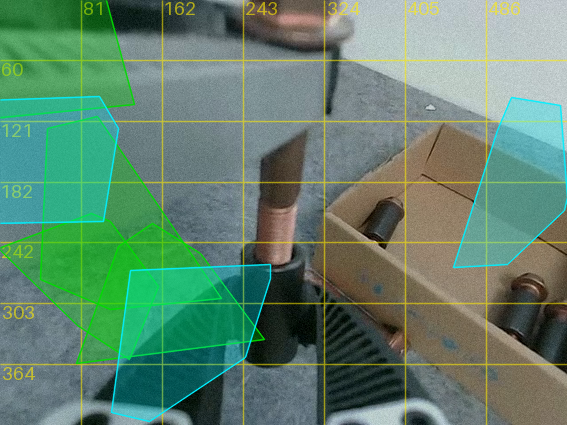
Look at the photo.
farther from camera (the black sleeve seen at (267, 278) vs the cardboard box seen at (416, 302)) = cardboard box
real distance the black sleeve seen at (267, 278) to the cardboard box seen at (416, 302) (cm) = 13
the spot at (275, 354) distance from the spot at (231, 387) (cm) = 10
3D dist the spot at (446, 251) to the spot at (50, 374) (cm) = 25
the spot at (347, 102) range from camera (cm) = 43
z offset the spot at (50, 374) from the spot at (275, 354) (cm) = 8
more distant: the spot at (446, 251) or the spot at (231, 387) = spot at (446, 251)
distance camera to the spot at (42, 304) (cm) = 22
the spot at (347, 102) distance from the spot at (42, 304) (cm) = 33
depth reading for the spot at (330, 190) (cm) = 32
